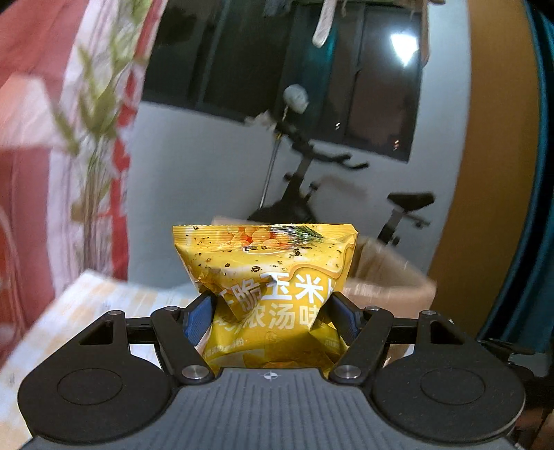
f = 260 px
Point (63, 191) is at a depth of 424 mm.
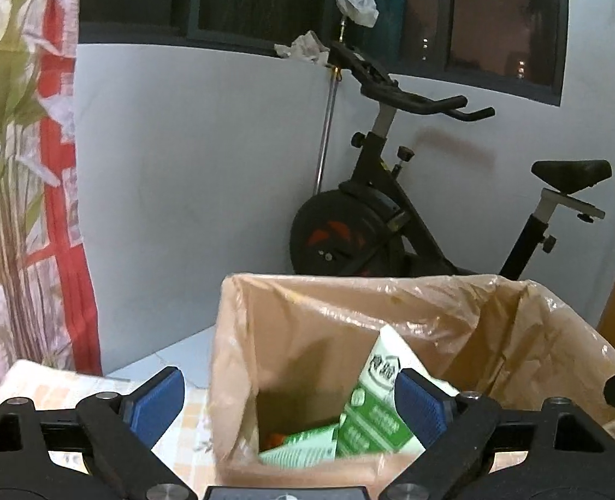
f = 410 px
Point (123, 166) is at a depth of 1019 mm.
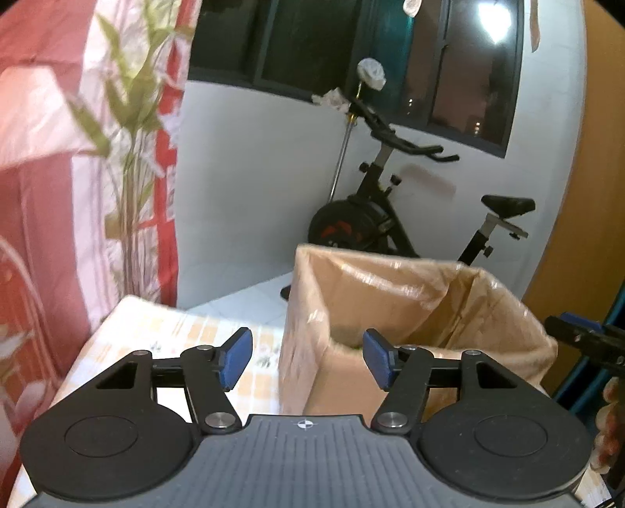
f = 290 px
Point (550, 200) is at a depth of 984 mm.
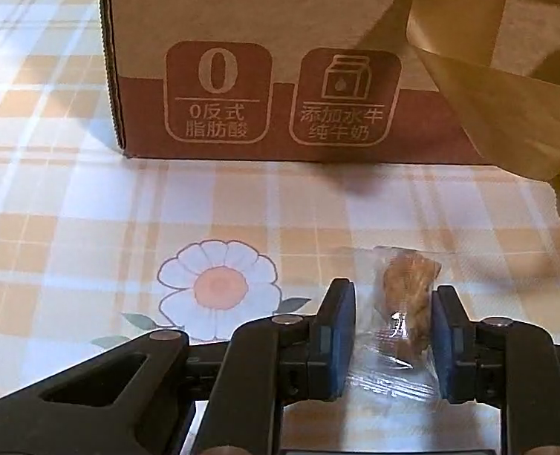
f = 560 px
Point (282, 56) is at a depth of 179 mm.
